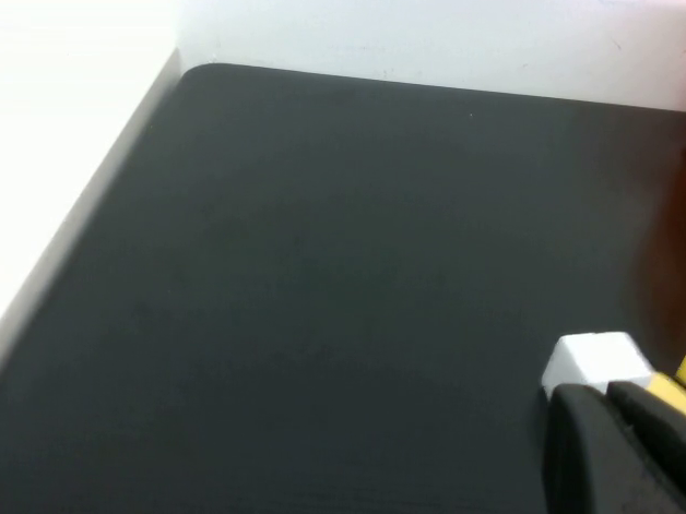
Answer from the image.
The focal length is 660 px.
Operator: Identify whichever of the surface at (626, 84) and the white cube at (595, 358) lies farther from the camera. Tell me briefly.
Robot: The surface at (626, 84), it's more distant.
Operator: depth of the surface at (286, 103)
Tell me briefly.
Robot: Estimated at 49.0 centimetres.
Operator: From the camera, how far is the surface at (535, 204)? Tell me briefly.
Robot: That's 43.2 centimetres.
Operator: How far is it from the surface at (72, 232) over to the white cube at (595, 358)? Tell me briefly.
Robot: Looks like 28.7 centimetres.
